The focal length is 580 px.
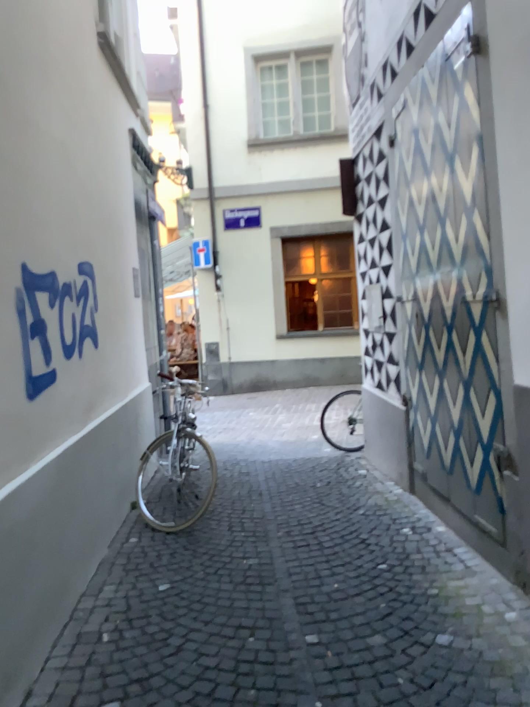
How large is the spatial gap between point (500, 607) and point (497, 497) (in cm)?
51

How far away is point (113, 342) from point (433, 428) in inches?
91.9

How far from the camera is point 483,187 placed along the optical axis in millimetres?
2695

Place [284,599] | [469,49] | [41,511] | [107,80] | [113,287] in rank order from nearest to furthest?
[41,511] < [469,49] < [284,599] < [113,287] < [107,80]

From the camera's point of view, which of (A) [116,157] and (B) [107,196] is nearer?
(B) [107,196]

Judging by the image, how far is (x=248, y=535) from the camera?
12.3 feet

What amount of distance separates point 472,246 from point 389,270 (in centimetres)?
154

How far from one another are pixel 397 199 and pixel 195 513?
263 centimetres

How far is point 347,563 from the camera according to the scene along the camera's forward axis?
128 inches

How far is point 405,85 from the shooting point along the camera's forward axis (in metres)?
3.67

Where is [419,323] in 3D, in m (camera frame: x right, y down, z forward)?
(1.02, -0.15, 3.80)

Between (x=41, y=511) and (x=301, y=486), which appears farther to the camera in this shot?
(x=301, y=486)

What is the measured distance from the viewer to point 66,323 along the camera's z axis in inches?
122

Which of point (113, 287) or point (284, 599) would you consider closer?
point (284, 599)

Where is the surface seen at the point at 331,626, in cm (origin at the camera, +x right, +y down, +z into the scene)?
(30, 125, 258)

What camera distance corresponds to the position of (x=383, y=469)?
472 centimetres

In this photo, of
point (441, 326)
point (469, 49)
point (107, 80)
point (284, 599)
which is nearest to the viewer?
point (469, 49)

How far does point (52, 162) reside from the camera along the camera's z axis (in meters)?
3.01

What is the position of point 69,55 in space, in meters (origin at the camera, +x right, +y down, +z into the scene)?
(-1.15, -1.72, 3.42)

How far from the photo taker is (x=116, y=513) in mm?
3895

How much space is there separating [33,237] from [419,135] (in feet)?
7.58

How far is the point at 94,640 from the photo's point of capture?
2.49 meters

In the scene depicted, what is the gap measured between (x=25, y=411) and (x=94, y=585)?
3.80 feet
